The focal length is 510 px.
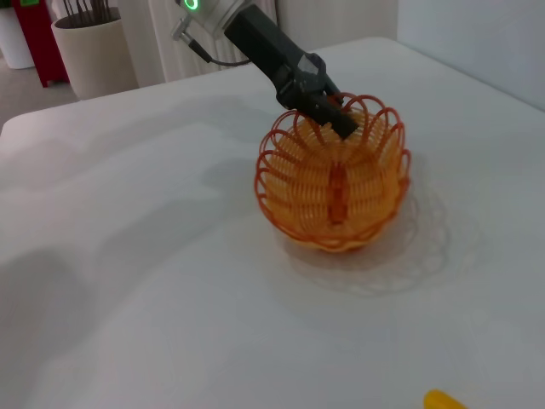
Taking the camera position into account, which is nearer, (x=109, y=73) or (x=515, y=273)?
(x=515, y=273)

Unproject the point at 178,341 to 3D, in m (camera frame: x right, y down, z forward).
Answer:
(-0.069, 0.095, 0.361)

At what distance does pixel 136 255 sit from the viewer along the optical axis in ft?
1.472

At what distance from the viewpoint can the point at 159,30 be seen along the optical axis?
1.535 metres

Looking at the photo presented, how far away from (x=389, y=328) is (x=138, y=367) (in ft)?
0.559

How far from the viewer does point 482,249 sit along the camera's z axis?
40.6 cm

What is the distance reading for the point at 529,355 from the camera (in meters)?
0.322

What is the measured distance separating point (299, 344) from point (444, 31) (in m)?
0.555

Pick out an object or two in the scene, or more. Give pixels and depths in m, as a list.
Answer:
- pale plant pot (88,52): 1.805 m

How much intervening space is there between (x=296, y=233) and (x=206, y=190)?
15.0cm

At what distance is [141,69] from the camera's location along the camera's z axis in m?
1.699

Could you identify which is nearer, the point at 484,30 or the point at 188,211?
the point at 188,211

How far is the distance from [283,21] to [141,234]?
1414mm

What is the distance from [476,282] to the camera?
0.377 meters

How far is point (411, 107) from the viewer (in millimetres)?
637

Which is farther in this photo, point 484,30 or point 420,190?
point 484,30

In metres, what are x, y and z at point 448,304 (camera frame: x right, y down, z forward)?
(0.119, 0.069, 0.361)

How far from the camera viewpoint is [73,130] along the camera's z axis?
69.4cm
